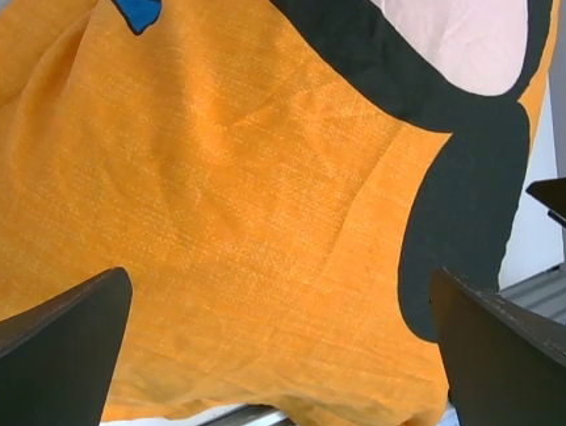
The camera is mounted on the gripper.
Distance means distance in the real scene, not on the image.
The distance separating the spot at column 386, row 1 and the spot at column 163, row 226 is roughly 148 millimetres.
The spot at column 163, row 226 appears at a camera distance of 213 millimetres.
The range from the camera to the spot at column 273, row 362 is 257 millimetres.
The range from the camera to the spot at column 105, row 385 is 130 millimetres.
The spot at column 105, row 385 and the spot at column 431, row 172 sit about 190 millimetres from each other.
